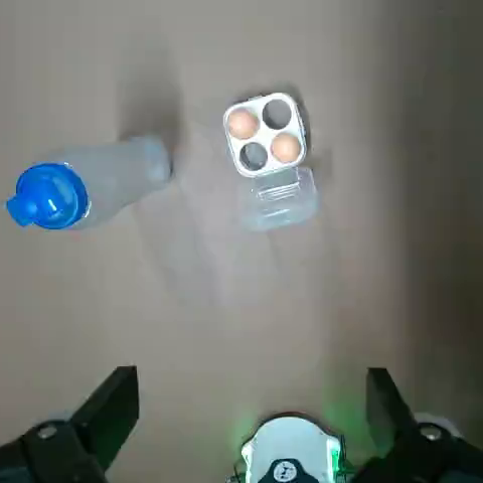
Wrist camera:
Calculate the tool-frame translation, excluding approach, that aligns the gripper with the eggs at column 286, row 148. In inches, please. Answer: right: 0.6 in, up: 5.4 in
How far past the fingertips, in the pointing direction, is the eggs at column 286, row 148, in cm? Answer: 39.7 cm
